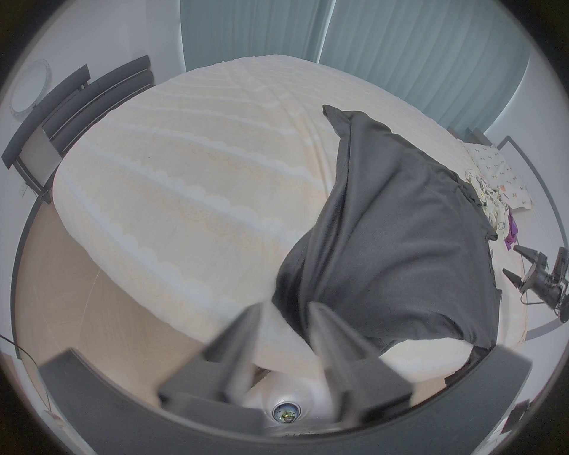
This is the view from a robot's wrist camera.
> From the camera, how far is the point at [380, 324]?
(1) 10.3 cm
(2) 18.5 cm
1
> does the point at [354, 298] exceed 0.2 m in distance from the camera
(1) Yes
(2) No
2
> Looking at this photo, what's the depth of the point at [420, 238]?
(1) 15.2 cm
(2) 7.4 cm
1
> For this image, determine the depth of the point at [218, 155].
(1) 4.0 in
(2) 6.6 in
2
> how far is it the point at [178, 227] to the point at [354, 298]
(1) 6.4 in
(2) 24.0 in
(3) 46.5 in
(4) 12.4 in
1
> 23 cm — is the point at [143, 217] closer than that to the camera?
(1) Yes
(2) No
1
